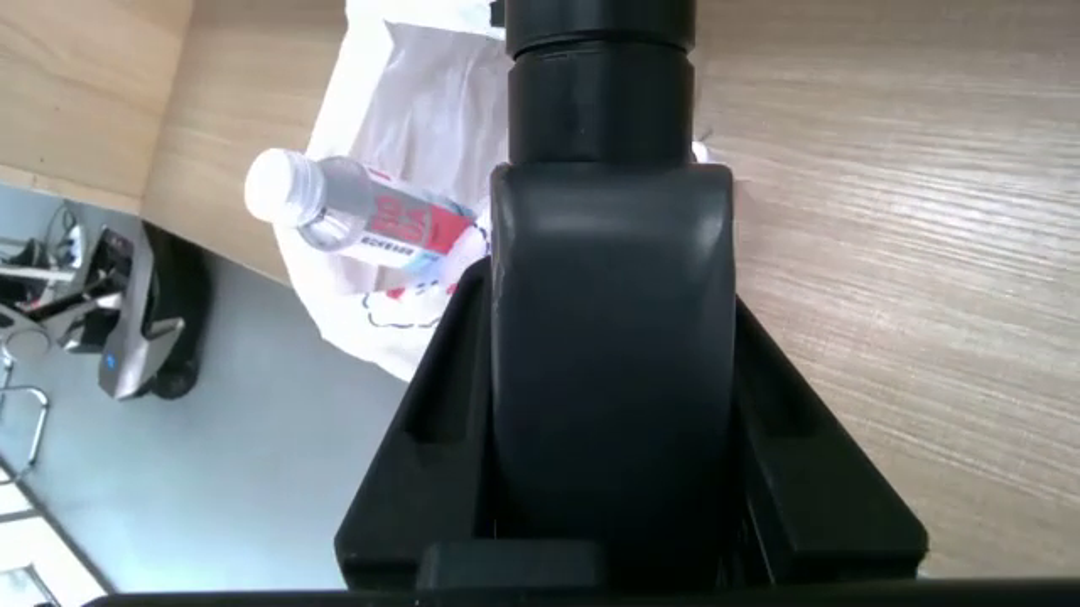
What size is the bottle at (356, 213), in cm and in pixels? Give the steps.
Actual span: about 12.6 cm
Edge pixels: (250, 169), (448, 251)
Span in the image = sqrt((448 - 250)^2 + (251 - 169)^2) = 214 px
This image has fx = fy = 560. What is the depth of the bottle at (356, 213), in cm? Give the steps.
Depth = focal length * actual span / span in the image = 560 * 12.6 / 214 = 33.0 cm
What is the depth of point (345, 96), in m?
0.48
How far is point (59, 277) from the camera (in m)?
2.18
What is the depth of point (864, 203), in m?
0.33
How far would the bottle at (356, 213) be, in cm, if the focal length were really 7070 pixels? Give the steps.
Depth = focal length * actual span / span in the image = 7070 * 12.6 / 214 = 416.3 cm
